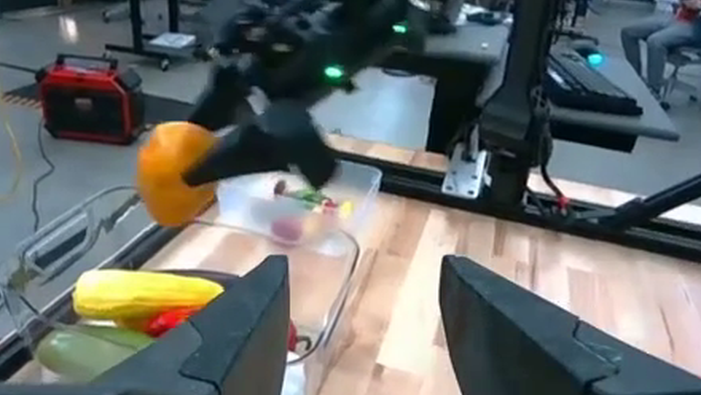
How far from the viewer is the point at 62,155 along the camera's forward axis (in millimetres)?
2730

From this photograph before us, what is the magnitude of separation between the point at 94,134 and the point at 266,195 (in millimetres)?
2599

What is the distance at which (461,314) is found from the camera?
3.71 inches

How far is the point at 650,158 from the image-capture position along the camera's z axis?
3294 mm

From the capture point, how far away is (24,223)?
2138 millimetres

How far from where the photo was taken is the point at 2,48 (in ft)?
13.417

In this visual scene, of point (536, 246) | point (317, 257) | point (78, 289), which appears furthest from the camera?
point (536, 246)

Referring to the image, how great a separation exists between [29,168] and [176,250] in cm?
249.5

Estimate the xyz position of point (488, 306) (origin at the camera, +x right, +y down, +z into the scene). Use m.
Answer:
(0.022, 0.017, 0.083)

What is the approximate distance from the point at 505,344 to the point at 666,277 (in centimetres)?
67.4

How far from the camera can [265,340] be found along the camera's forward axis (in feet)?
0.260

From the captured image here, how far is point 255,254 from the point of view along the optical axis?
23.59 inches

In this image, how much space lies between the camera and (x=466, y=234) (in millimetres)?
684

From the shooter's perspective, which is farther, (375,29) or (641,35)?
(641,35)

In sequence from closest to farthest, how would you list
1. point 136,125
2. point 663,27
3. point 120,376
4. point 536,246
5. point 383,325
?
point 120,376 → point 383,325 → point 536,246 → point 136,125 → point 663,27

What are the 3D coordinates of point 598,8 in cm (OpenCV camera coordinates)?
(242.6, -185.8, 515.4)

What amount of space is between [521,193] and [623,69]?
744 mm

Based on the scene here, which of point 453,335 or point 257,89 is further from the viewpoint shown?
point 257,89

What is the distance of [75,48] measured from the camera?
4.204 metres

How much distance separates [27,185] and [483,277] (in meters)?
2.829

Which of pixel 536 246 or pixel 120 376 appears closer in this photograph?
pixel 120 376

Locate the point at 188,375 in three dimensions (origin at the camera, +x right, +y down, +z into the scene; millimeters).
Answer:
(-19, 21, 59)

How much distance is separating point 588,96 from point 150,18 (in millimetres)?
4597
